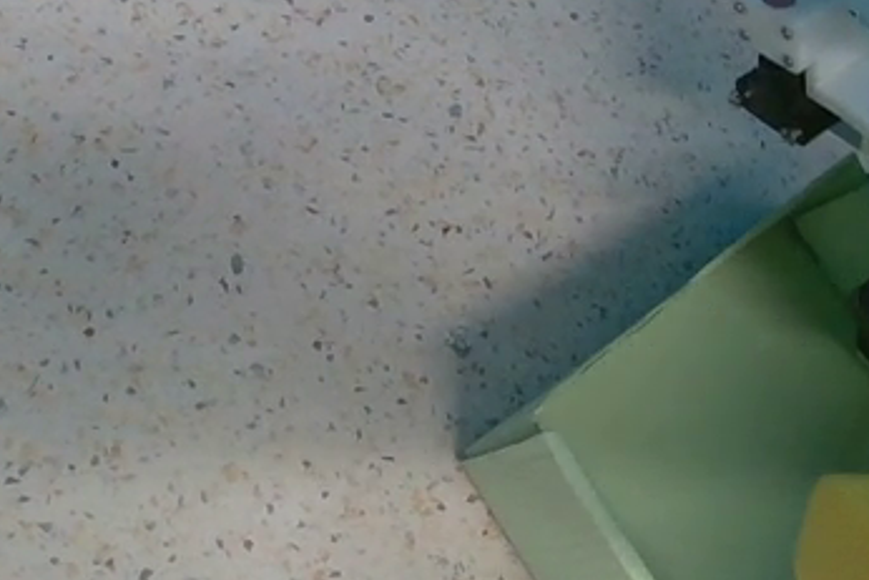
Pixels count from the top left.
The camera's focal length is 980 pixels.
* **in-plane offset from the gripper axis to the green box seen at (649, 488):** 7.9 cm to the right and 12.5 cm down.
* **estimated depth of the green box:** 26.3 cm.
